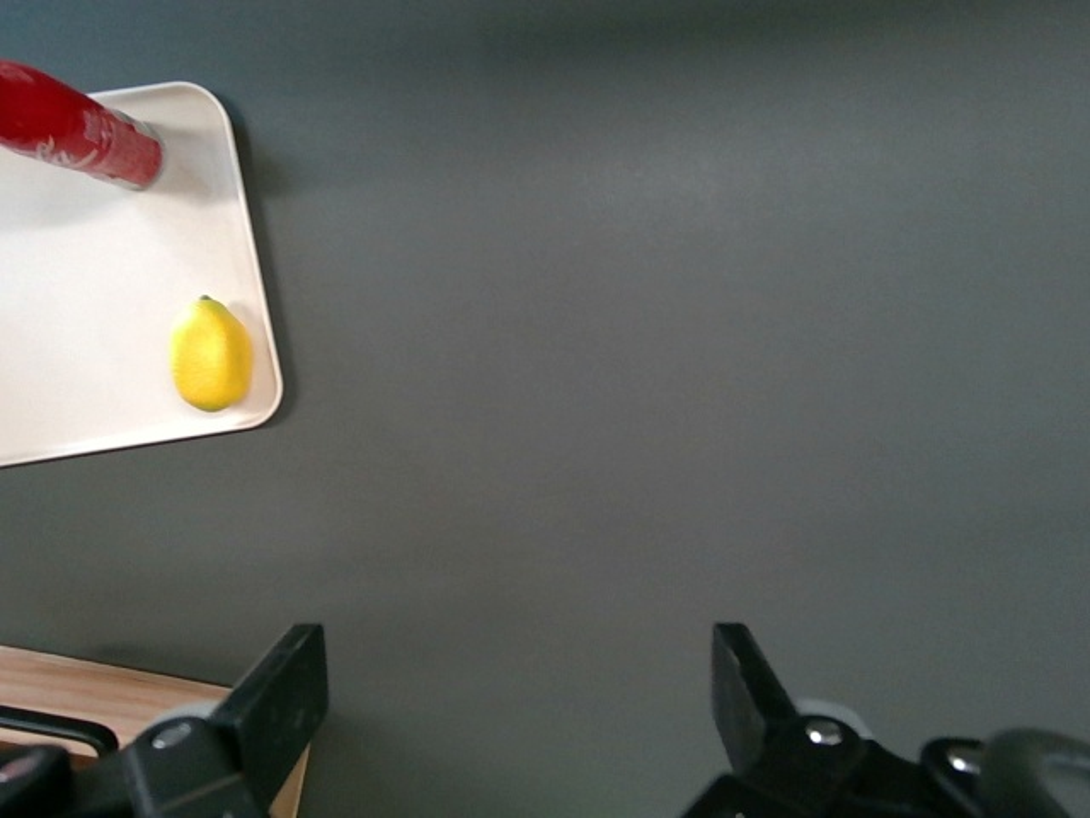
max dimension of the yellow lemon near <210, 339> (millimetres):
84
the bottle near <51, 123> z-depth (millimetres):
385
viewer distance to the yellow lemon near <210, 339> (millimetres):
480
